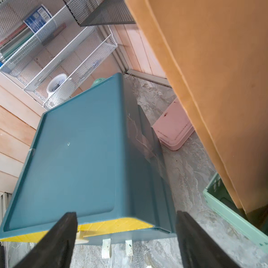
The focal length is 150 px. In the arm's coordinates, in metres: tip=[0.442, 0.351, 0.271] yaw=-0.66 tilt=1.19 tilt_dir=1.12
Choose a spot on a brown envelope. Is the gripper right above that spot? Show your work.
Brown envelope: at (247, 93)
Spot straight below the gripper: (146, 227)
Gap right in the image ≈ 0.096 m
Gap up in the image ≈ 0.076 m
Image right, in the arm's axes = (cos(yaw), sin(yaw)) = (cos(-0.66), sin(-0.66)) = (0.790, -0.613)
Image up, in the arm's axes = (-sin(yaw), cos(yaw)) = (0.613, 0.790)
Move = gap right × image right + gap up × image up = 0.096 × (0.790, -0.613) + 0.076 × (0.613, 0.790) = (0.122, 0.001) m
New position = tip + move = (0.442, 0.351) + (0.122, 0.001) = (0.564, 0.352) m
Distance to move = √(0.122² + 0.001²) = 0.122 m
Lined up (within 0.02 m)? 0.122 ≥ 0.02, so no
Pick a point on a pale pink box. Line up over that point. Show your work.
Pale pink box: at (174, 128)
Spot straight below the gripper: (146, 227)
Gap right in the image ≈ 0.019 m
Gap up in the image ≈ 0.228 m
Image right, in the arm's axes = (cos(yaw), sin(yaw)) = (cos(-0.66), sin(-0.66)) = (0.790, -0.613)
Image up, in the arm's axes = (-sin(yaw), cos(yaw)) = (0.613, 0.790)
Move = gap right × image right + gap up × image up = 0.019 × (0.790, -0.613) + 0.228 × (0.613, 0.790) = (0.155, 0.168) m
New position = tip + move = (0.442, 0.351) + (0.155, 0.168) = (0.597, 0.519) m
Distance to move = √(0.155² + 0.168²) = 0.229 m
Lined up already (within 0.02 m)? 0.229 ≥ 0.02, so no
